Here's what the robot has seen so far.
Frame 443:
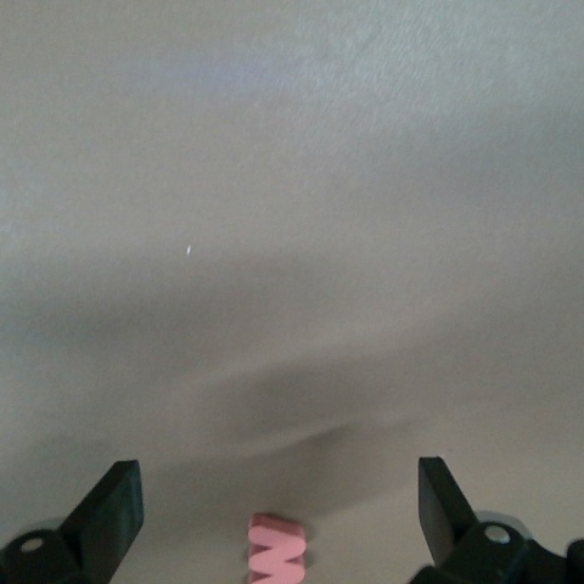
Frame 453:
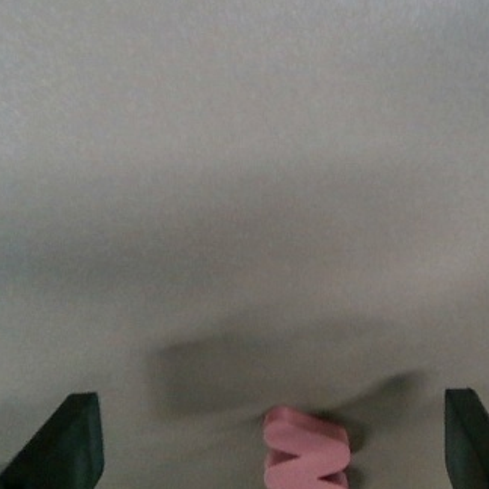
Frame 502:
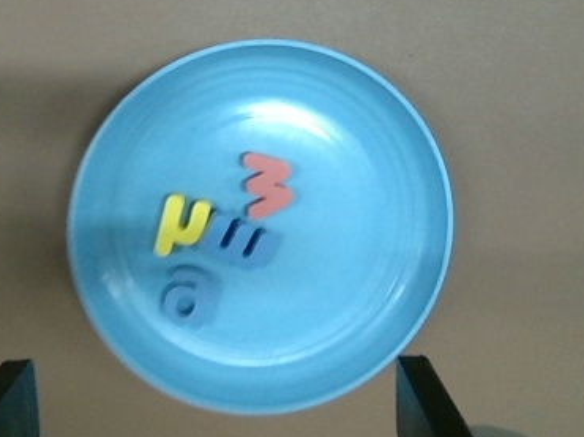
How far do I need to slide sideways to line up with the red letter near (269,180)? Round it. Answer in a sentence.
The left/right displacement of the red letter near (269,180) relative to the tool tip is 0.02 meters right.
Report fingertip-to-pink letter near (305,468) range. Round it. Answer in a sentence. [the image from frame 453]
The gap from the gripper tips to the pink letter near (305,468) is around 0.02 meters.
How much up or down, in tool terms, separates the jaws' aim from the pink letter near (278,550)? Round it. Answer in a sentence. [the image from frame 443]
In the tool frame, the pink letter near (278,550)'s up/down displacement from the approach line is 0.05 meters down.
